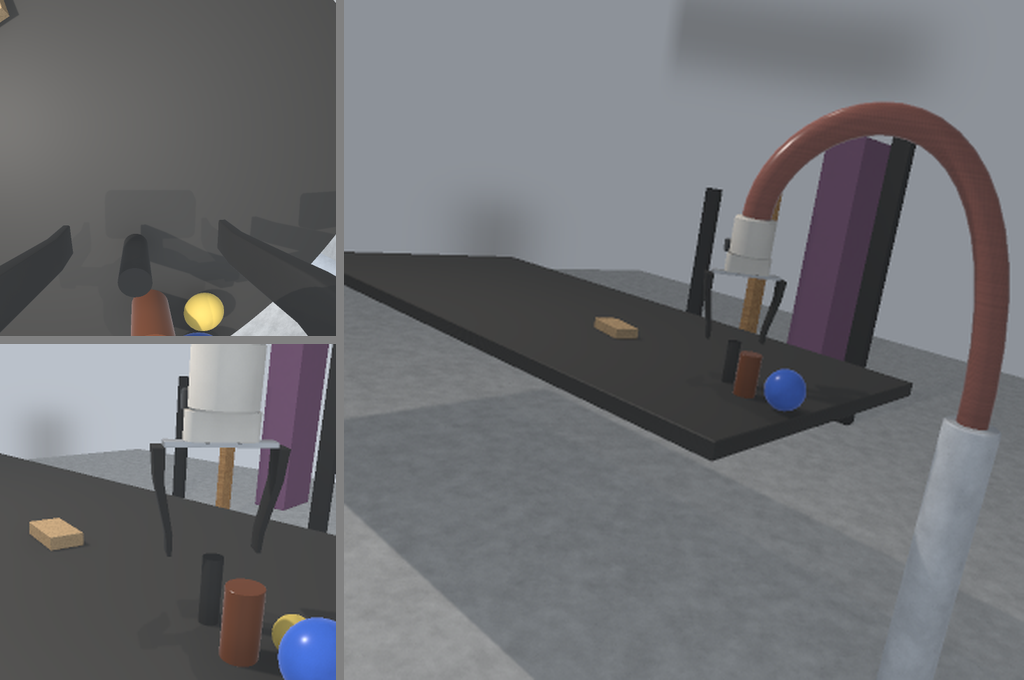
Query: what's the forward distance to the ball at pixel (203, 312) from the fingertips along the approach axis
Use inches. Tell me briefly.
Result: 1.2 inches.
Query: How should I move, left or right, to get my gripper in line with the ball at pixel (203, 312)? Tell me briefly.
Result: The ball at pixel (203, 312)? right.
